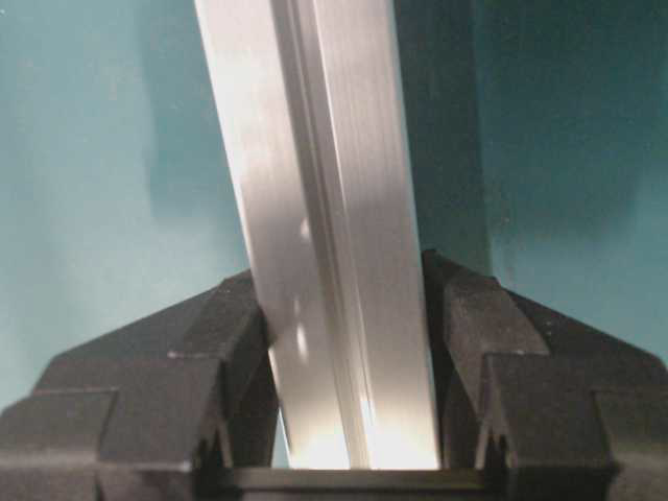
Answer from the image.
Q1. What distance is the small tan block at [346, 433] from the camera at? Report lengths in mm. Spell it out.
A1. Small tan block not visible

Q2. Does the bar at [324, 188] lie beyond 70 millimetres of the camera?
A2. Yes

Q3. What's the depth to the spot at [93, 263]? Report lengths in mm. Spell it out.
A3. One hundred seventy-four millimetres

